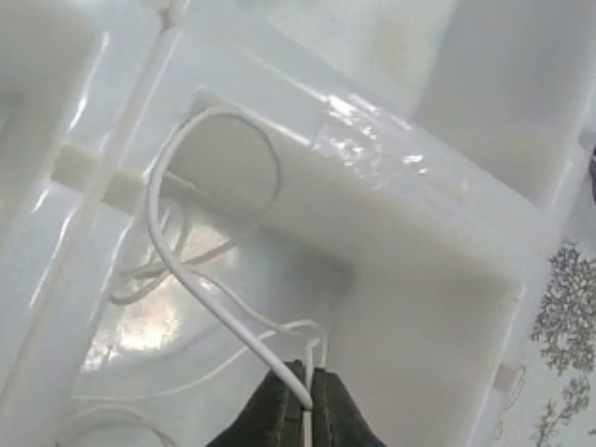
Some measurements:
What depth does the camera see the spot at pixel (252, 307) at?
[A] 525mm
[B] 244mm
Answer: [B] 244mm
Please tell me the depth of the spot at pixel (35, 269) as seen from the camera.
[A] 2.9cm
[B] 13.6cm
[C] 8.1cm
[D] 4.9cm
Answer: [B] 13.6cm
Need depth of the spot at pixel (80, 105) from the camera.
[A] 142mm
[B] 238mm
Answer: [A] 142mm
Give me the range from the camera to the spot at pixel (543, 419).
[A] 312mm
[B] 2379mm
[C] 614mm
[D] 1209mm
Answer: [A] 312mm
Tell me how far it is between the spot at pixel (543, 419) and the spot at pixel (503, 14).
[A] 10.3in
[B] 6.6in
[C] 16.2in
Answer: [B] 6.6in
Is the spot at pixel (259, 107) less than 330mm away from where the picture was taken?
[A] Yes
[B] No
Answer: [A] Yes
